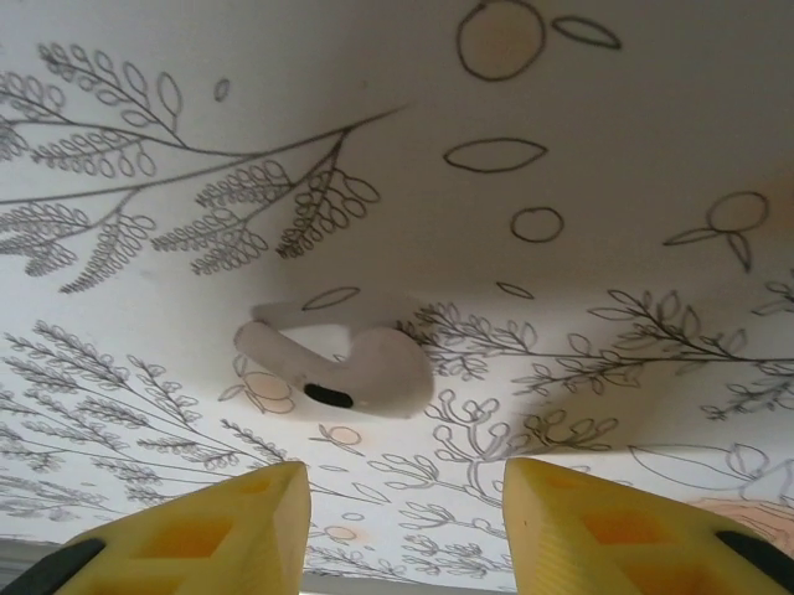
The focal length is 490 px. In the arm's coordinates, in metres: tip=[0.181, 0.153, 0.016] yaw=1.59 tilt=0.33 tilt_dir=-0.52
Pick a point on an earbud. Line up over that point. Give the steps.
Earbud: pixel (403, 387)
Going straight down, the gripper lands at: (413, 440)
Offset right in the image: about -0.002 m
Offset up in the image: about 0.023 m
Image right, in the arm's axes = (cos(yaw), sin(yaw)) = (cos(1.59), sin(1.59)) = (-0.019, 1.000)
Image up, in the arm's axes = (-sin(yaw), cos(yaw)) = (-1.000, -0.019)
Move = offset right * image right + offset up * image up = -0.002 * (-0.019, 1.000) + 0.023 * (-1.000, -0.019) = (-0.023, -0.002) m
New position = tip + move = (0.181, 0.153) + (-0.023, -0.002) = (0.158, 0.151) m
Distance to move = sqrt((-0.023)^2 + (-0.002)^2) = 0.023 m
Lined up before moving (within 0.02 m)? 0.023 >= 0.02, so no
